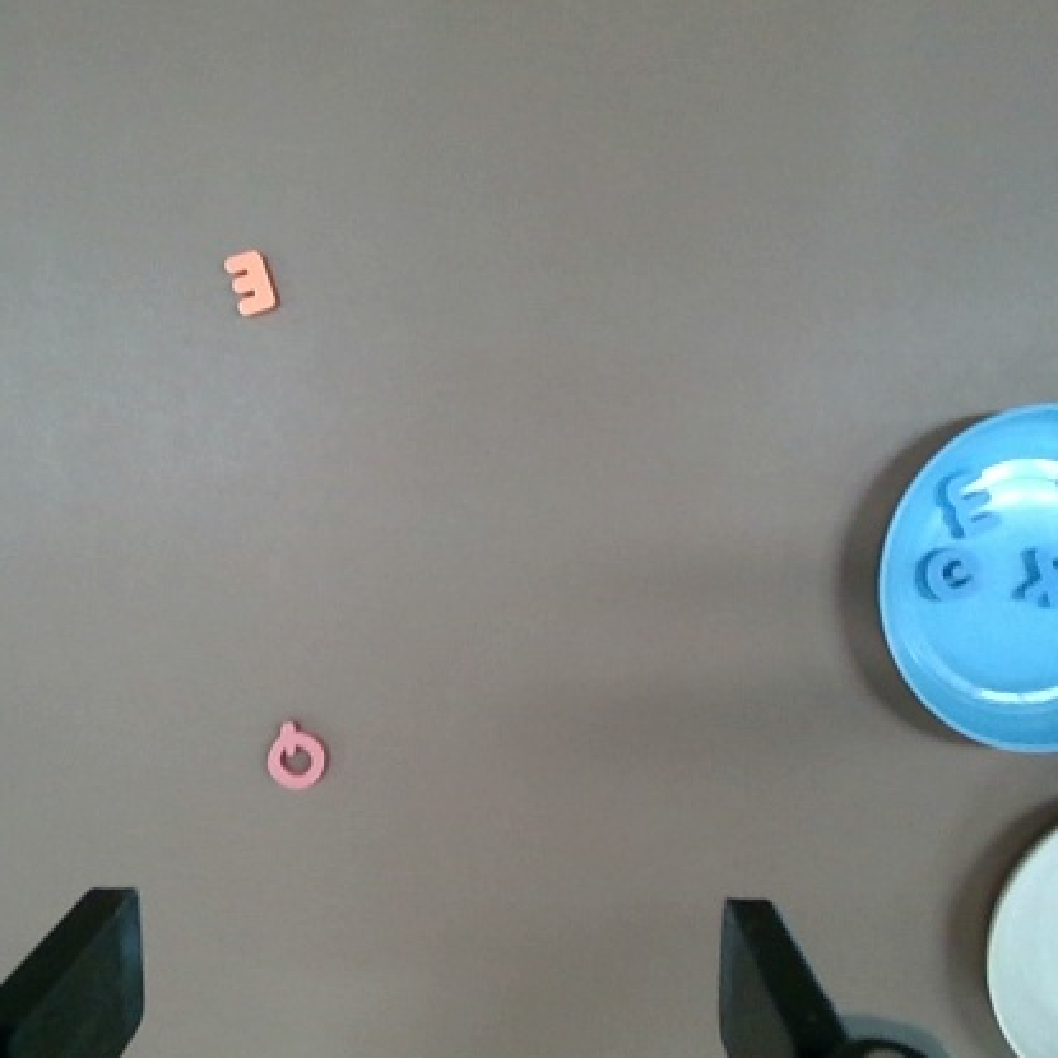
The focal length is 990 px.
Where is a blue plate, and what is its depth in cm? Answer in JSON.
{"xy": [1051, 549], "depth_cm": 57.7}
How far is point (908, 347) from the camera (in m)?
0.566
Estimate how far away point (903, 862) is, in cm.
59.7
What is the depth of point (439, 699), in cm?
57.3
